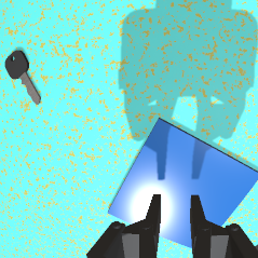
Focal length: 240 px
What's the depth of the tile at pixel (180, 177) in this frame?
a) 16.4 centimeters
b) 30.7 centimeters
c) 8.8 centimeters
a

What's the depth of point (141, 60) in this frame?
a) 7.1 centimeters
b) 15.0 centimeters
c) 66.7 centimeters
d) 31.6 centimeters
b

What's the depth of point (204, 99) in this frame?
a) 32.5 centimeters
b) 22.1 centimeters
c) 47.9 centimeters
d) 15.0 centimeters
d

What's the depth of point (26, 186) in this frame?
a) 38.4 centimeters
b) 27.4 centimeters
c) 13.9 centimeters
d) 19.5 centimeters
d

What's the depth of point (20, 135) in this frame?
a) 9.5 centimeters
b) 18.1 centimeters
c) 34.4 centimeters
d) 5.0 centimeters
b

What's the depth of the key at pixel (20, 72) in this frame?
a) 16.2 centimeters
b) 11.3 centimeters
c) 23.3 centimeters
a

